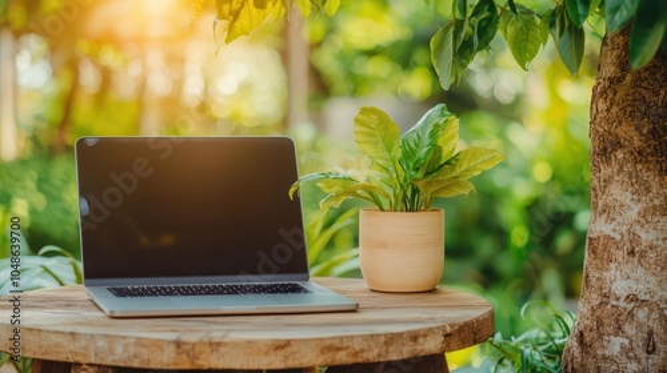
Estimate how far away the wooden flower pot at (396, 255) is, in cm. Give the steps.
Edge pixels: (359, 250), (444, 250)
True size ≈ 11.7 cm
Apparent size = 444 − 359 = 85 px
Focal length ≈ 1440 px
Depth = focal length × true size / apparent size = 1440 × 11.7 / 85 = 198.2 cm
